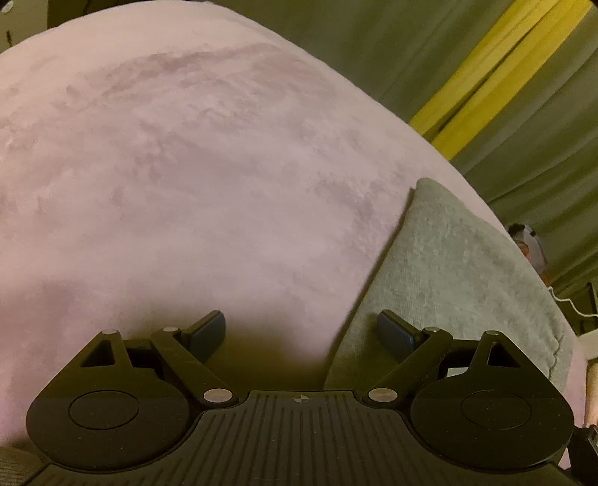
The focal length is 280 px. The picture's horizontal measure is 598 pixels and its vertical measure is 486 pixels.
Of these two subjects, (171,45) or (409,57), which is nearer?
(171,45)

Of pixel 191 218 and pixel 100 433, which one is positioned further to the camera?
pixel 191 218

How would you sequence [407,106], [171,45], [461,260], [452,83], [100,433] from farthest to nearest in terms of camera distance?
[407,106], [452,83], [171,45], [461,260], [100,433]

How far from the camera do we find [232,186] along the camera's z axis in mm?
214

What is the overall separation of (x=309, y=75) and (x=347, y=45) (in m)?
0.705

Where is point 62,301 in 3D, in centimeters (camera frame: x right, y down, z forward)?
(-14.3, 3.0, 12.0)

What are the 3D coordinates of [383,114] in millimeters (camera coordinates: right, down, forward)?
(123, -206, 372)

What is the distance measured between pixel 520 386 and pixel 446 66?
1048 millimetres

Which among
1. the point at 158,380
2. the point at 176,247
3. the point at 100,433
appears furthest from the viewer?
the point at 176,247

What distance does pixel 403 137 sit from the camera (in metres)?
0.364

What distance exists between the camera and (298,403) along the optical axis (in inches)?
2.39

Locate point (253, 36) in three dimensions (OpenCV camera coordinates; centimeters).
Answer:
(-7.6, -34.5, 34.6)

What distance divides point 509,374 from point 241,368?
14.2 centimetres

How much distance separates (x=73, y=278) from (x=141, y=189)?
8.4 cm

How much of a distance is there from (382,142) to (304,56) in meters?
0.207

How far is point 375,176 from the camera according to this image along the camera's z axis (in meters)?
0.289

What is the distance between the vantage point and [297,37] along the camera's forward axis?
84.6 centimetres

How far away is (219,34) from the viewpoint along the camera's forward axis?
31.6 centimetres

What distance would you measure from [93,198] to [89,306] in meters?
0.080

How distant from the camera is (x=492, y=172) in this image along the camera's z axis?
90.8cm

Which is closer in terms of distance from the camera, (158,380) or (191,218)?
(158,380)

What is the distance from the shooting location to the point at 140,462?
3.6 centimetres

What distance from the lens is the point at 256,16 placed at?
2.686 ft
